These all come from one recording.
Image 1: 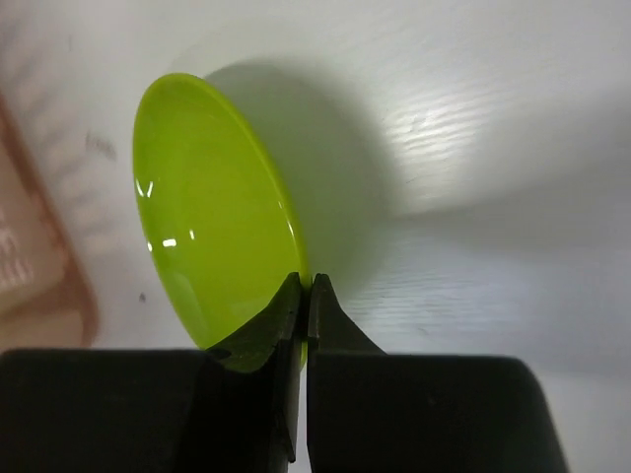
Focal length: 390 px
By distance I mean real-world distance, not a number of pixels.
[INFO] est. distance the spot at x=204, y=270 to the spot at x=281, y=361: 6 inches
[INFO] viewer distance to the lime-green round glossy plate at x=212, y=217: 8 inches
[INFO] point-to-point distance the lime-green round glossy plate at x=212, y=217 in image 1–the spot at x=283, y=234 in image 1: 2 inches
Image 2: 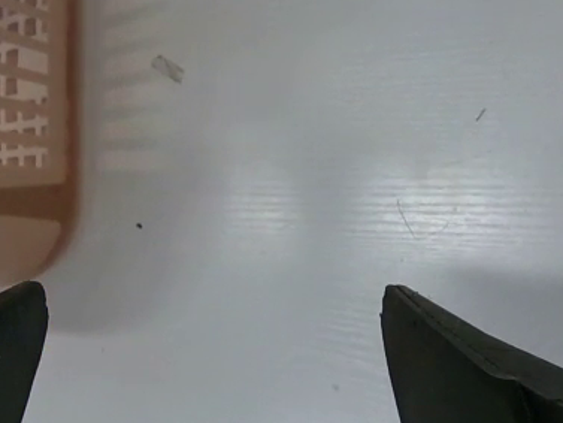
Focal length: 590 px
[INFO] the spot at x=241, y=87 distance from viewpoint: 14 inches
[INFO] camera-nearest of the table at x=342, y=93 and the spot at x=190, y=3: the table at x=342, y=93
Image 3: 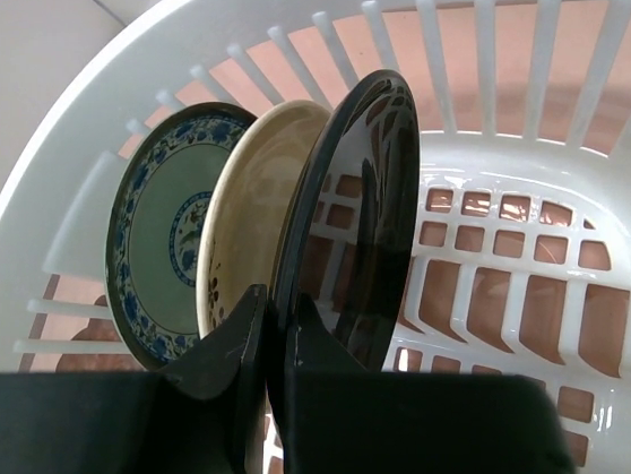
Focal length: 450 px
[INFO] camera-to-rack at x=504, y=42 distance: 7 inches
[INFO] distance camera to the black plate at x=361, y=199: 7 inches
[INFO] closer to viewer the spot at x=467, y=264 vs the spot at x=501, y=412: the spot at x=501, y=412
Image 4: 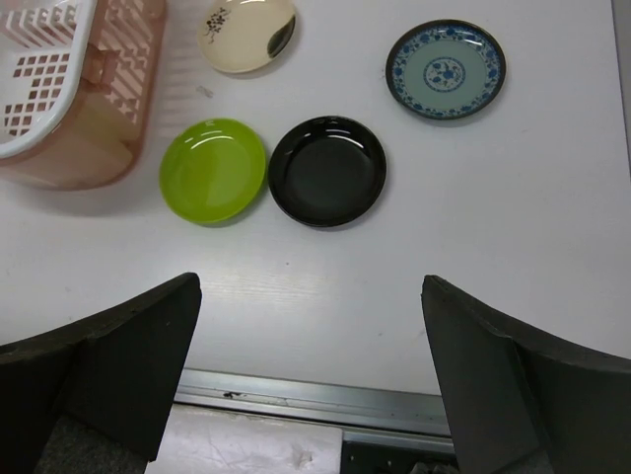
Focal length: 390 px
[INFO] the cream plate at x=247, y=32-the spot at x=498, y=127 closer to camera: the spot at x=498, y=127
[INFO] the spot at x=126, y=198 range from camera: 21 inches
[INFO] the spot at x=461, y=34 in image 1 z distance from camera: 5 inches
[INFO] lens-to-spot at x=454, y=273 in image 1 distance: 6 inches
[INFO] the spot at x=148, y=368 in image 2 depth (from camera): 15 inches
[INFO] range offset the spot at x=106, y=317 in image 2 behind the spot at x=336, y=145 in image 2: 3 inches
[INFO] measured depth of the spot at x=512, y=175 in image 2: 11 inches
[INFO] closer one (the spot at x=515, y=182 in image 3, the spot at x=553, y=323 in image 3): the spot at x=553, y=323 in image 3
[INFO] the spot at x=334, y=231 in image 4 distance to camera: 19 inches
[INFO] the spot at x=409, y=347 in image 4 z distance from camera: 17 inches
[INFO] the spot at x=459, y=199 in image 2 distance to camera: 11 inches
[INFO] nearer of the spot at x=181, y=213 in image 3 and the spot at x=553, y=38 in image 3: the spot at x=553, y=38 in image 3
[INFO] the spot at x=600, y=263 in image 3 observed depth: 9 inches
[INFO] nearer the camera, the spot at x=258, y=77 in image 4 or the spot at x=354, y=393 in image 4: the spot at x=354, y=393 in image 4
